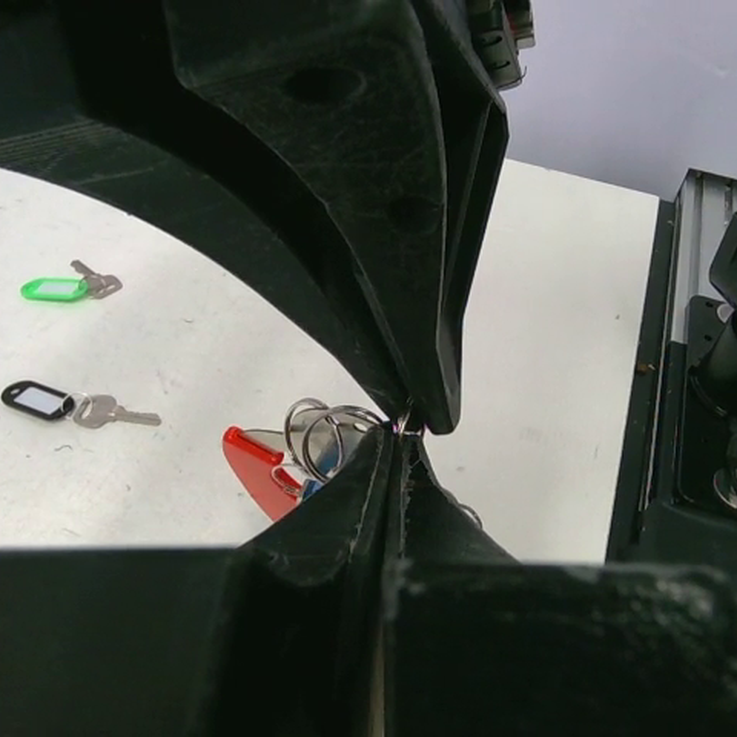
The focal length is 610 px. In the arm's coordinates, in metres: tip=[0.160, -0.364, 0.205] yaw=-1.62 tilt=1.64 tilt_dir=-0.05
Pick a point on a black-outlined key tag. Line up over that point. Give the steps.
Black-outlined key tag: pixel (31, 398)
Where the gripper would land: (395, 444)
Error right in the picture ≈ -0.225 m
Error up in the picture ≈ 0.154 m
Picture right, in the arm's axes = (cos(yaw), sin(yaw)) = (cos(-1.62), sin(-1.62)) = (-0.049, -0.999)
Picture up, in the arm's axes = (-sin(yaw), cos(yaw)) = (0.999, -0.049)
Move = error right × picture right + error up × picture up = -0.225 × (-0.049, -0.999) + 0.154 × (0.999, -0.049) = (0.165, 0.217) m
New position = tip + move = (0.160, -0.364) + (0.165, 0.217) = (0.325, -0.147) m
Length of the move = √(0.165² + 0.217²) = 0.273 m
Already lined up (within 0.02 m)? 0.273 ≥ 0.02, so no
